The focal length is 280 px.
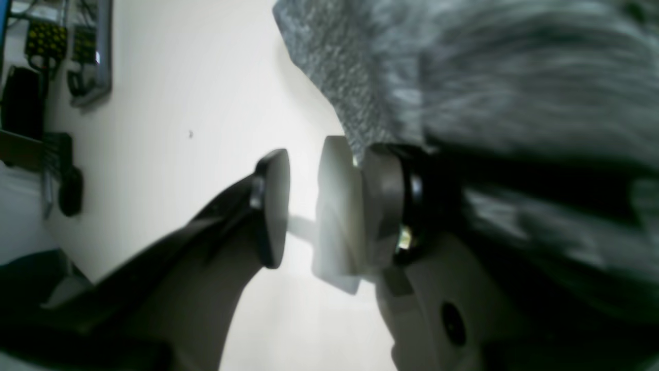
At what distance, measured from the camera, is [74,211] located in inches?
16.74

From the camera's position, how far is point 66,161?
0.419 m
